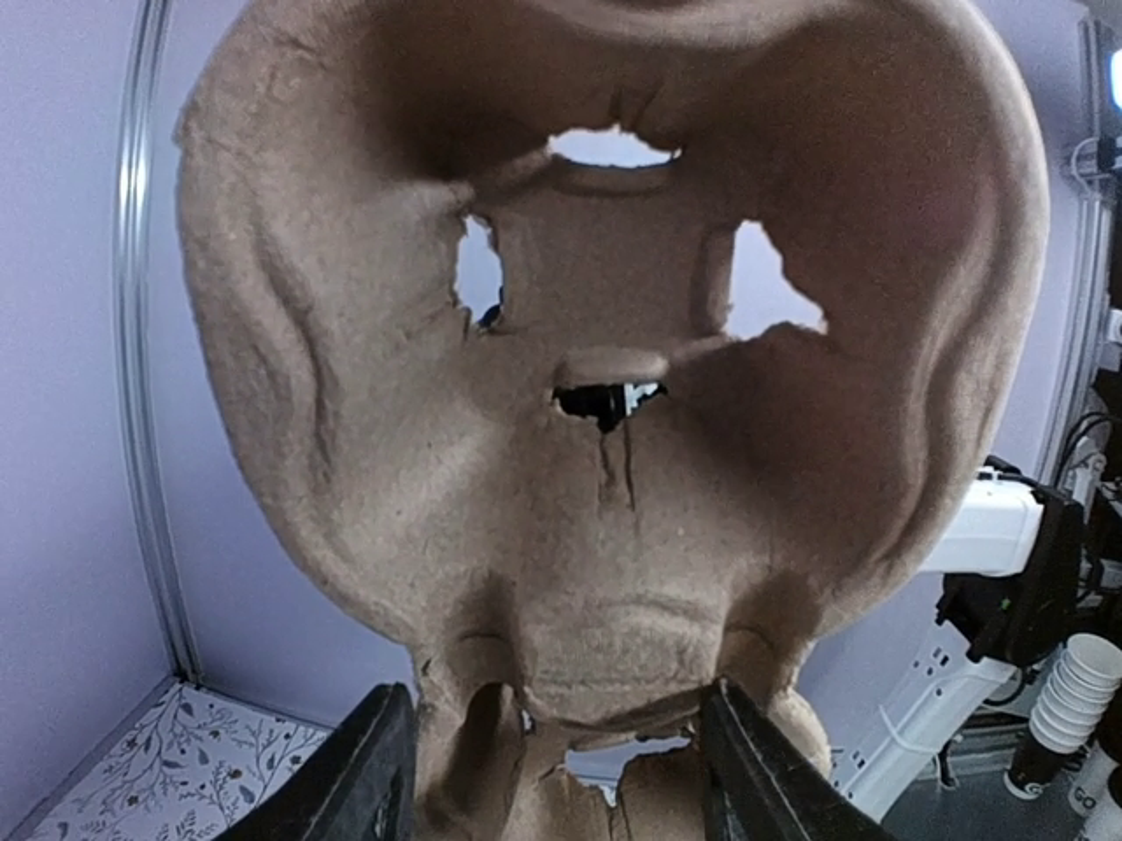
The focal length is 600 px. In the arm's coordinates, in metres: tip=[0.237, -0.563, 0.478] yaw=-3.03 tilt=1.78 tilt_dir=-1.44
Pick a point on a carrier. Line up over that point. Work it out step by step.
Carrier: at (596, 473)
Going straight down, the gripper lands at: (557, 714)
Offset right in the picture ≈ 0.002 m
Offset up in the picture ≈ 0.011 m
Picture right, in the arm's axes = (cos(yaw), sin(yaw)) = (cos(-3.03), sin(-3.03)) = (-0.994, -0.111)
Picture up, in the arm's axes = (-sin(yaw), cos(yaw)) = (0.111, -0.994)
Move = offset right × picture right + offset up × picture up = 0.002 × (-0.994, -0.111) + 0.011 × (0.111, -0.994) = (-0.001, -0.011) m
Target = tip + move = (0.237, -0.563) + (-0.001, -0.011) = (0.236, -0.574) m
Distance to move = √((-0.001)² + (-0.011)²) = 0.011 m
Lined up to begin with (within 0.02 m)? 0.011 < 0.02, so yes
